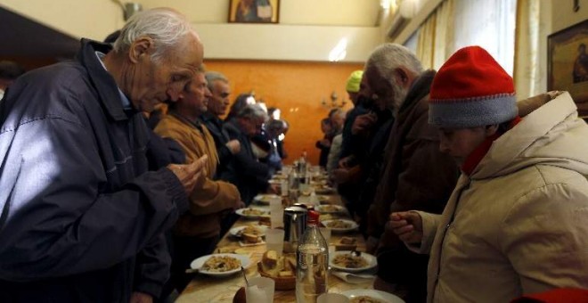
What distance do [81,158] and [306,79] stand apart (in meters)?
8.17

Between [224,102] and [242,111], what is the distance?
2.50 ft

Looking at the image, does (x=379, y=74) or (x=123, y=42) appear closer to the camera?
(x=123, y=42)

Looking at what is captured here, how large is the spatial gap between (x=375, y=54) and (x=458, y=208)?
46.2 inches

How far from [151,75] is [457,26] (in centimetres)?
392

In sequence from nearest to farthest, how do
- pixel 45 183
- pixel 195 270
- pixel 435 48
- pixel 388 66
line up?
pixel 45 183 → pixel 195 270 → pixel 388 66 → pixel 435 48

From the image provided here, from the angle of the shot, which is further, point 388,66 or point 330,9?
point 330,9

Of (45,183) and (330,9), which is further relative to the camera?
(330,9)

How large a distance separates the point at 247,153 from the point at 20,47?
17.3ft

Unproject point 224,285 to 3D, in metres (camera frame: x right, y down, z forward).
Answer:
(-0.26, 0.50, 1.57)

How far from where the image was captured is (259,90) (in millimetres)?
9000

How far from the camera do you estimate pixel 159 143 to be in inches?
68.7

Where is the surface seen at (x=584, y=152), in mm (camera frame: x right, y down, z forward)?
(651, 3, 948)

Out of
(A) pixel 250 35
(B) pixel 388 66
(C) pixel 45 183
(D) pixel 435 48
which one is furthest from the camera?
(A) pixel 250 35

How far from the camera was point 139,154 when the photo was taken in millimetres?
1429

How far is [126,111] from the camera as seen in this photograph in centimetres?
130

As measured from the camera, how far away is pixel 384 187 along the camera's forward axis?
1959 millimetres

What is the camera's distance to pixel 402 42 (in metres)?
6.81

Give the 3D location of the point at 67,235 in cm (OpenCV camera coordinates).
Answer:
(-50, 19, 94)

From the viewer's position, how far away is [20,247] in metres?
0.90

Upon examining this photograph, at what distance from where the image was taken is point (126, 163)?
1.28m

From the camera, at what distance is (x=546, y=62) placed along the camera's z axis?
2256mm

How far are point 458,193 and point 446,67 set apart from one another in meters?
0.37
